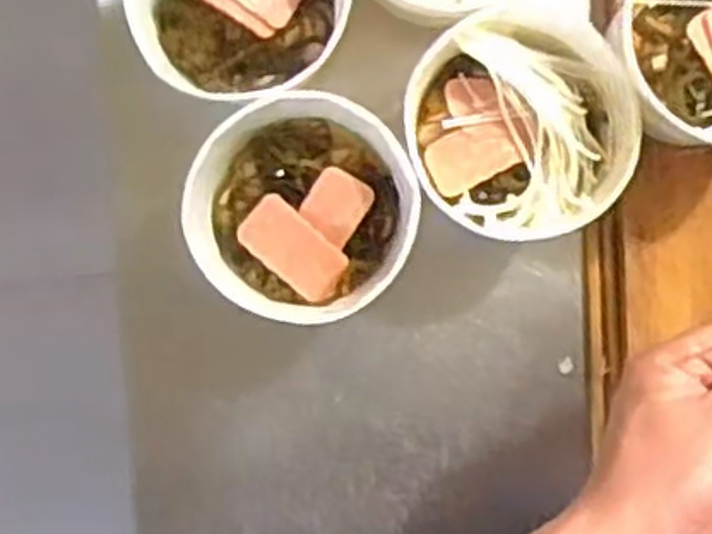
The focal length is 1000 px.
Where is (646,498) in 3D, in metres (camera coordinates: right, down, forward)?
(0.117, 0.094, 0.414)

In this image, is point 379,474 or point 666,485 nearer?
point 666,485

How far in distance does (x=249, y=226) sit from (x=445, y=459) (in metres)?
0.188

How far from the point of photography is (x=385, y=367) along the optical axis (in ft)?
1.970

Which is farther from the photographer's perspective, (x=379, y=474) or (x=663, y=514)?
(x=379, y=474)

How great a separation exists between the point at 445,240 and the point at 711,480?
23.1cm

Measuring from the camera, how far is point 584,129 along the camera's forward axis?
54.7 centimetres

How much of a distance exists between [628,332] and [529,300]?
0.196 ft

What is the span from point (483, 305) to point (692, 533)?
0.217m

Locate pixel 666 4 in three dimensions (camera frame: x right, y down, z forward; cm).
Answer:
(16.2, -13.7, 53.9)

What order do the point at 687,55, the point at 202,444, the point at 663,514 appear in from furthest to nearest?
the point at 202,444, the point at 687,55, the point at 663,514

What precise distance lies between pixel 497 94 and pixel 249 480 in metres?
0.266

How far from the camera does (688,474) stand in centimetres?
41.6

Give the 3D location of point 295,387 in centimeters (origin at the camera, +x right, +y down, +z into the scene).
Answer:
(-3.6, 7.2, 59.8)

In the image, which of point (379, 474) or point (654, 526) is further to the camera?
point (379, 474)

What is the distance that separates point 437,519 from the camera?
1.977ft

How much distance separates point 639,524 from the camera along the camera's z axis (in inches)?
16.19

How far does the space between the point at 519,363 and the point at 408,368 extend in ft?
0.218

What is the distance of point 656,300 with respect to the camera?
580 millimetres

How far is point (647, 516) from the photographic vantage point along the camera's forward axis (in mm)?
412

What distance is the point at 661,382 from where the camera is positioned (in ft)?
1.463

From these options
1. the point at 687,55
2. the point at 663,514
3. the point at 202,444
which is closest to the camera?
the point at 663,514

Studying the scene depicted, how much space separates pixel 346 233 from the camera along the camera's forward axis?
549mm
